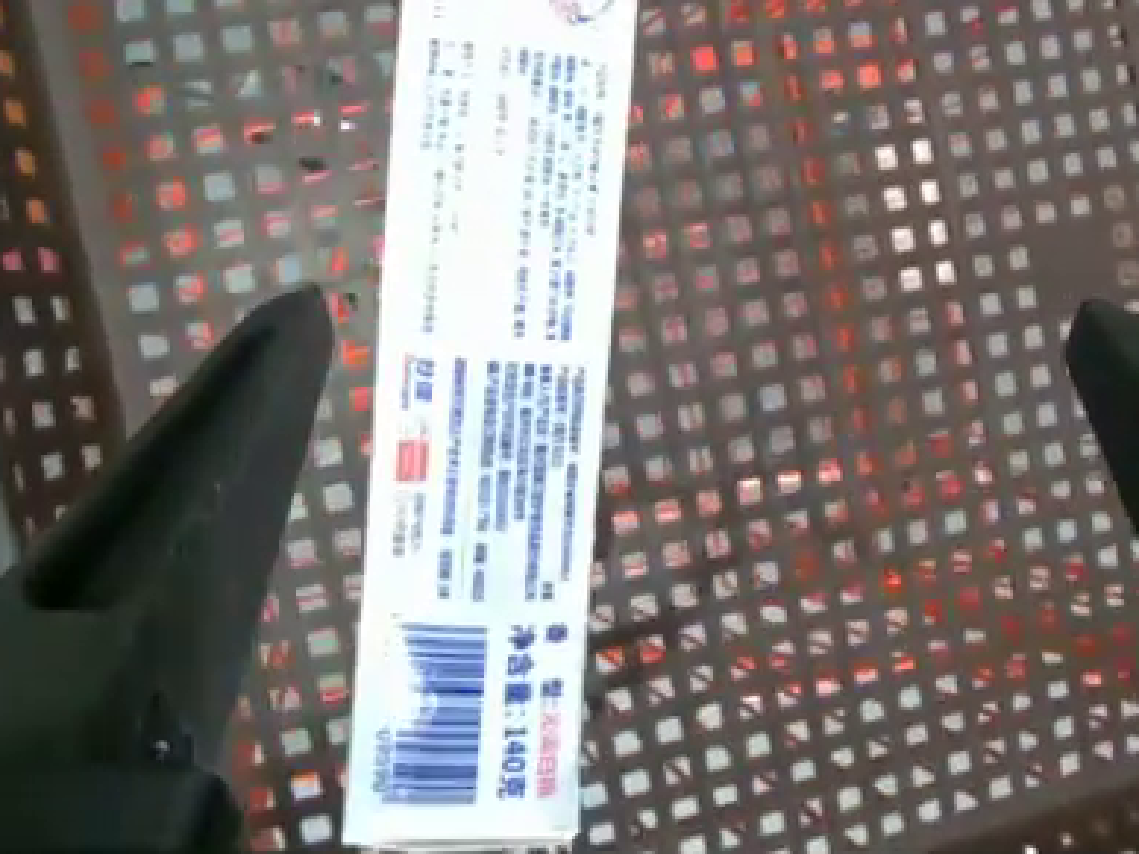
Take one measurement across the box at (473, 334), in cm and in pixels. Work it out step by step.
True size ≈ 4.1 cm
Edges: (379, 327), (608, 344)
Apparent size = √((608 − 379)² + (344 − 327)²) = 230 px
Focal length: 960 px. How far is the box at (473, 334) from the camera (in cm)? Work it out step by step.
Depth = focal length × true size ÷ apparent size = 960 × 4.1 ÷ 230 = 17.1 cm
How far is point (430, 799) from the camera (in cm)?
17.1
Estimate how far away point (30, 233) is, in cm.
20.7
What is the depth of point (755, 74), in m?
0.25
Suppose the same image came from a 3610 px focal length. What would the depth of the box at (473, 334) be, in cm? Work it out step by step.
Depth = focal length × true size ÷ apparent size = 3610 × 4.1 ÷ 230 = 64.4 cm
